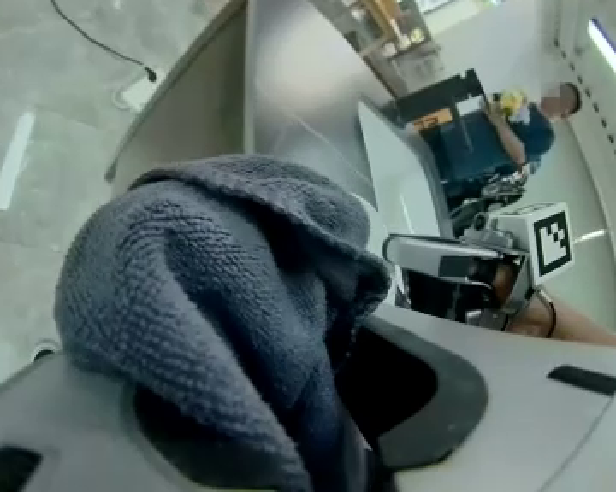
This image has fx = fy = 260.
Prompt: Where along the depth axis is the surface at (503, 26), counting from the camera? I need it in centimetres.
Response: It's about 282.3 cm away.

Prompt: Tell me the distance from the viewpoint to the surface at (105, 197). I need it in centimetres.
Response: Close to 65.6 cm.

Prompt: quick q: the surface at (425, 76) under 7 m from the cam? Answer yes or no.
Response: yes

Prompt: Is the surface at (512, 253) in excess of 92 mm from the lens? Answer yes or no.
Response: yes

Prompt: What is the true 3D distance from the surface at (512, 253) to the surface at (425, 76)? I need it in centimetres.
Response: My estimate is 453.6 cm.

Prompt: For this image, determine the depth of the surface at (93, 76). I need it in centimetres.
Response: 58.1 cm.

